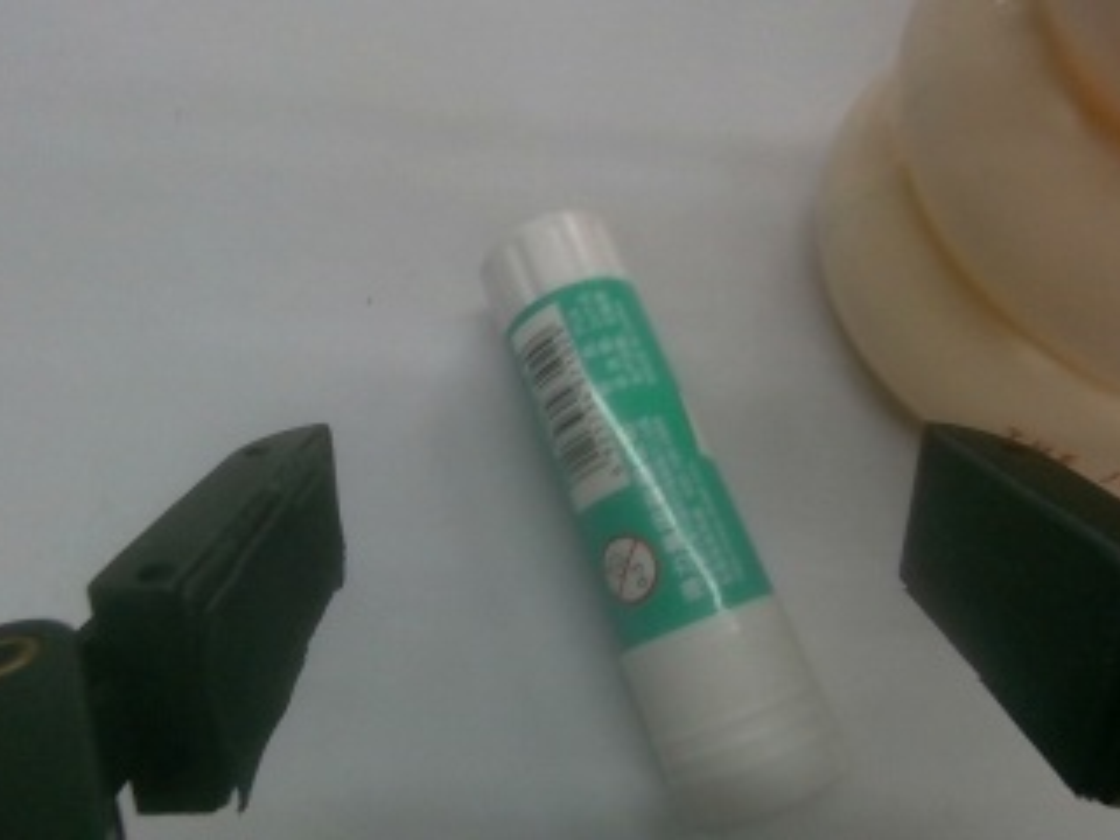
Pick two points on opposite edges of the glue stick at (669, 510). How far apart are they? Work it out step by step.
True span ≈ 2.3 cm
Opposite edges: (587, 543), (723, 489)
Span in pixels = √((723 - 587)² + (543 - 489)²) = 146 px
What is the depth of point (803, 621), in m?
0.13
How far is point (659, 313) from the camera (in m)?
0.15
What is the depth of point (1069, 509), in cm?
7.4
